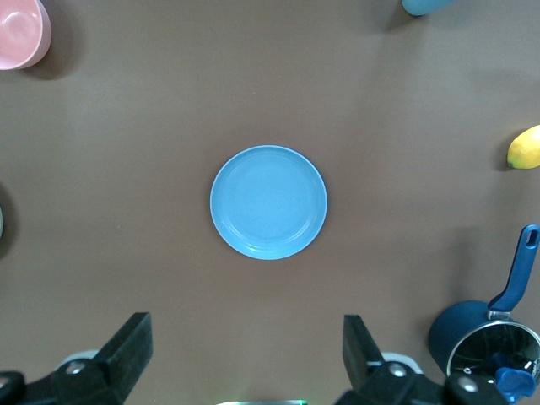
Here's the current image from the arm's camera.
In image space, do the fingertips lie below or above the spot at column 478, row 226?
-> Below.
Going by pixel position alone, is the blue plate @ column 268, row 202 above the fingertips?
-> Yes.
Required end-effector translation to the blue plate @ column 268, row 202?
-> Right: 0.9 cm, up: 1.3 cm, forward: 41.9 cm.
